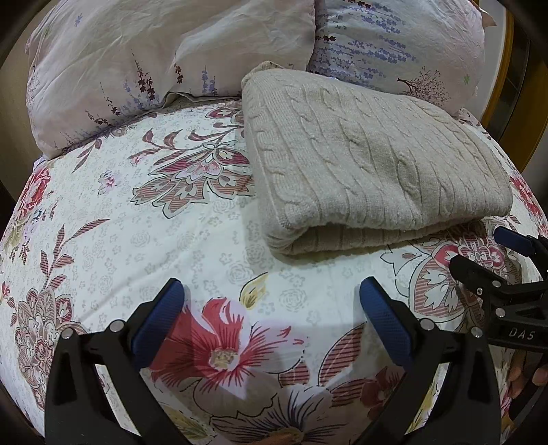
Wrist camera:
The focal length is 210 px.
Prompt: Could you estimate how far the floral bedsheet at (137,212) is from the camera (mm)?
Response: 137 mm.

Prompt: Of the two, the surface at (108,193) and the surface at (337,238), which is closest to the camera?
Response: The surface at (337,238).

